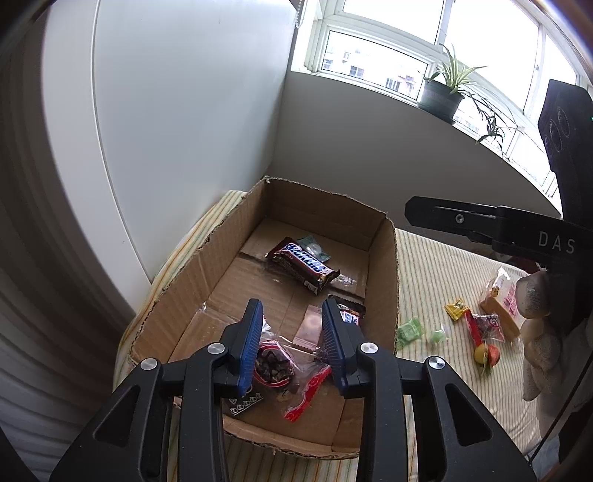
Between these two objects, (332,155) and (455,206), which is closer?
(455,206)

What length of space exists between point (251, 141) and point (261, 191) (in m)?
0.231

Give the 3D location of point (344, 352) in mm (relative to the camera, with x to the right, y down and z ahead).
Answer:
(19, 39, 75)

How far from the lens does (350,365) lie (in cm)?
7.1

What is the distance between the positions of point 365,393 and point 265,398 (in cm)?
11.6

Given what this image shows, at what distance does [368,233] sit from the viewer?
279mm

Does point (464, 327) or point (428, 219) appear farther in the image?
point (464, 327)

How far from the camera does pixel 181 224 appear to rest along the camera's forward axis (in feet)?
0.809

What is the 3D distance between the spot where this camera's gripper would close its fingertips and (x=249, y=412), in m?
0.100

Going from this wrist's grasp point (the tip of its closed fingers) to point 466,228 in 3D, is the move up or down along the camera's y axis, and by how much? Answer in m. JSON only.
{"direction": "up", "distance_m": 0.044}

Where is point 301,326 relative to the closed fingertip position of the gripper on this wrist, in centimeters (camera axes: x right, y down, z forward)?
(0.9, 4.0, 7.3)

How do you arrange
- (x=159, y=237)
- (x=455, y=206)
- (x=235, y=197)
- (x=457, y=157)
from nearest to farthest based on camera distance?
(x=455, y=206)
(x=159, y=237)
(x=235, y=197)
(x=457, y=157)

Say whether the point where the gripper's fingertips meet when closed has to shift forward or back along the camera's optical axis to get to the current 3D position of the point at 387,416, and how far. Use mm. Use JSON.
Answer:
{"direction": "back", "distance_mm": 86}

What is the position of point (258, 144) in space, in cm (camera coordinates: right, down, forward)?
(-7.9, -24.0, 49.6)

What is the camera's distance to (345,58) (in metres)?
0.979

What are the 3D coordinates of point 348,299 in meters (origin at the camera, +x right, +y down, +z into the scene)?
(0.060, 0.057, 0.233)

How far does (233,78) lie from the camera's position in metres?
0.249

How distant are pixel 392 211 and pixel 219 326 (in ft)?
2.466

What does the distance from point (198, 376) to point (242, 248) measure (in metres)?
0.201

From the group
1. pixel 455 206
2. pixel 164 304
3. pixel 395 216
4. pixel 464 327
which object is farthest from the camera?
pixel 395 216

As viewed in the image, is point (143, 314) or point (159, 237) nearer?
point (143, 314)

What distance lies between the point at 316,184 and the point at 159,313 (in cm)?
68.9

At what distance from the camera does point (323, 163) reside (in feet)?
2.292

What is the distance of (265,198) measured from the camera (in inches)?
11.16

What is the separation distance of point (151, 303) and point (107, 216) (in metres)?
0.102

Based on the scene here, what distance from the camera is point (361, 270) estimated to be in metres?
0.267

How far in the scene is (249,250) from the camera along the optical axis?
0.257 metres
